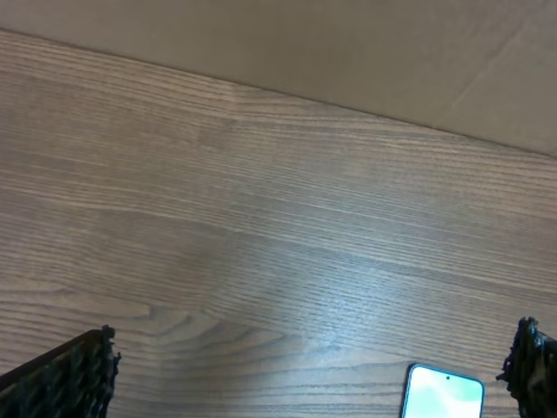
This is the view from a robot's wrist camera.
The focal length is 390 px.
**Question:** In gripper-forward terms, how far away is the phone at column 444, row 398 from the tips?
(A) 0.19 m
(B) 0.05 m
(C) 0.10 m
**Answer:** (A) 0.19 m

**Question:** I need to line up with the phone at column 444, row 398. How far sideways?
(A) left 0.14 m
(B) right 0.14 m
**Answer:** (B) right 0.14 m

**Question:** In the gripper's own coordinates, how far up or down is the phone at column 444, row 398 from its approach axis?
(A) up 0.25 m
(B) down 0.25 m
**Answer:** (B) down 0.25 m

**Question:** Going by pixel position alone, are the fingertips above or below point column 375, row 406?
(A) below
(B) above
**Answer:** (B) above

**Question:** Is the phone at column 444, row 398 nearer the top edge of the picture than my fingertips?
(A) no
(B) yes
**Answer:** (A) no

